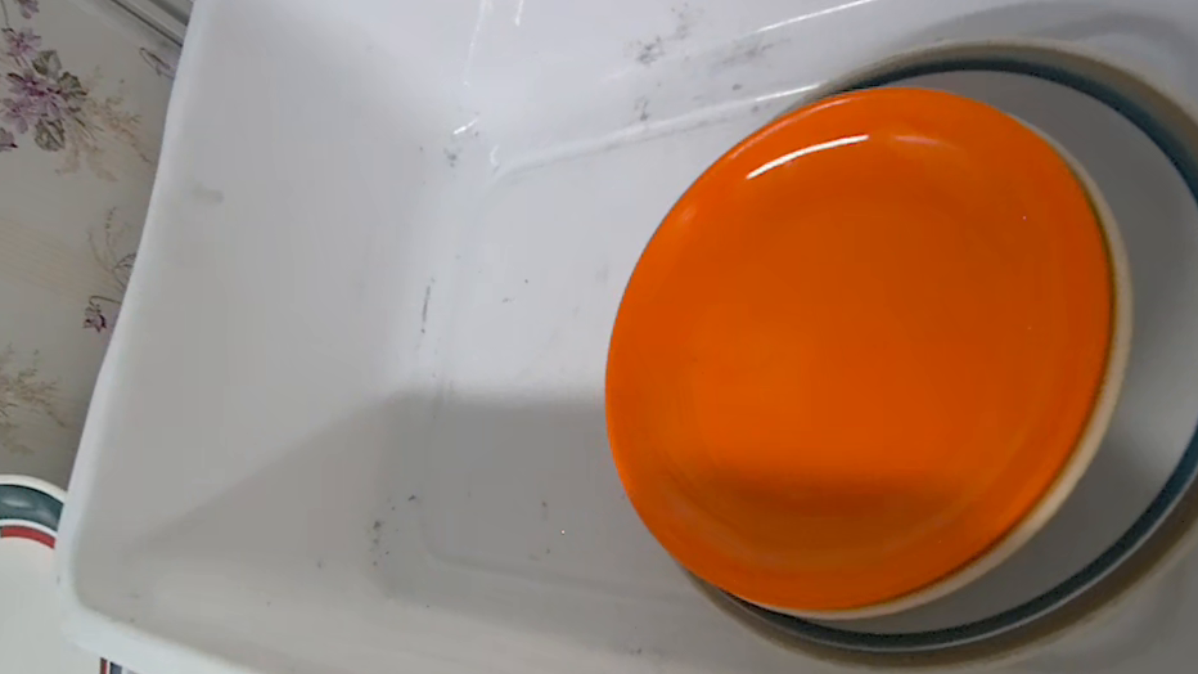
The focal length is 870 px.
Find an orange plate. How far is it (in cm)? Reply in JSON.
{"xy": [860, 353], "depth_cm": 26.3}
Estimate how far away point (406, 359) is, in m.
0.466
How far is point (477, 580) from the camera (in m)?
0.410
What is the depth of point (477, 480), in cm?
42.3
